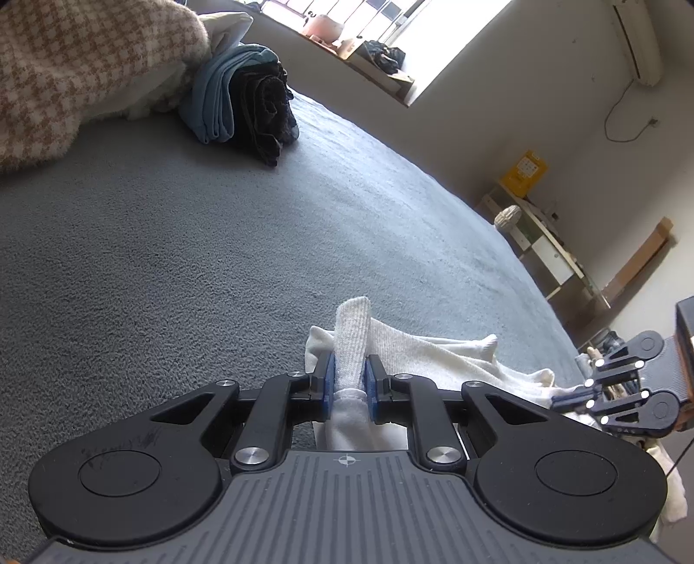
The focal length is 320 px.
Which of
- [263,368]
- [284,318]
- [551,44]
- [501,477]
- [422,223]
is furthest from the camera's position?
[551,44]

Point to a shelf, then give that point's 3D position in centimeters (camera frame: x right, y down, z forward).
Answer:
[542, 243], at (99.8, -21.8, 145.6)

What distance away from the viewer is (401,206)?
46.9 centimetres

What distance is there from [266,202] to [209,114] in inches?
3.92

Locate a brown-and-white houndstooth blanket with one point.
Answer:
(65, 65)

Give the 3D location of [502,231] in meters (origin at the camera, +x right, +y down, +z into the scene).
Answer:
(0.628, -0.224, 1.214)

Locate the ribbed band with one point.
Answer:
(352,339)

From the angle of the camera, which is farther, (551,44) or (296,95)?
(551,44)

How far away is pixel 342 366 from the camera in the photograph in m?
0.14

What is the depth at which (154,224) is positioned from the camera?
15.3 centimetres

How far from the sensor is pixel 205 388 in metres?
0.09

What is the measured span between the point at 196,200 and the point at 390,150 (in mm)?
715

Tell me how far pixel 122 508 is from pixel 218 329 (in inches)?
4.21

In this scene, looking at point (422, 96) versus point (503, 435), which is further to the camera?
point (422, 96)

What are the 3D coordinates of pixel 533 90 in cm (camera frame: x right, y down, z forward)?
(104.0, -110.5, 137.4)

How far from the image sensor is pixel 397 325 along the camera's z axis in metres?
0.24

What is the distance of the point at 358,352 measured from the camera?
0.15 metres

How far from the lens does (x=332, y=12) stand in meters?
1.46

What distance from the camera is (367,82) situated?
1.27 m

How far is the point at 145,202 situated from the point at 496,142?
6.175ft
